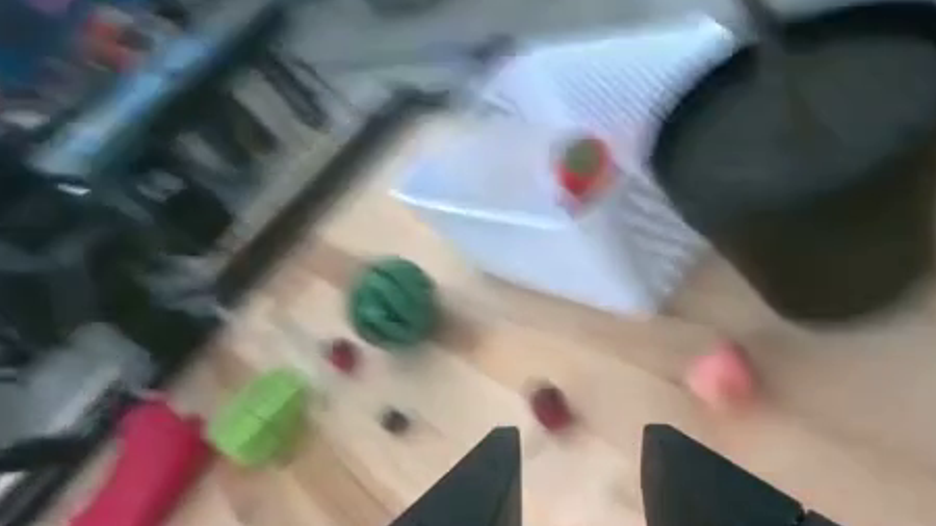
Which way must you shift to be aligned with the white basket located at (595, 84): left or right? right
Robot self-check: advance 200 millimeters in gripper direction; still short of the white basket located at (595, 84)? Yes
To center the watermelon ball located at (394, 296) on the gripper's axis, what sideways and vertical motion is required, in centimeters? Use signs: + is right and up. [-9.3, -7.5]
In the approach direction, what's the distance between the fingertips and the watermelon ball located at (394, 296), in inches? 12.8
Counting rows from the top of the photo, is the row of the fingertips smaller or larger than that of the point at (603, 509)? Smaller
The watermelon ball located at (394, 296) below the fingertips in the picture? No
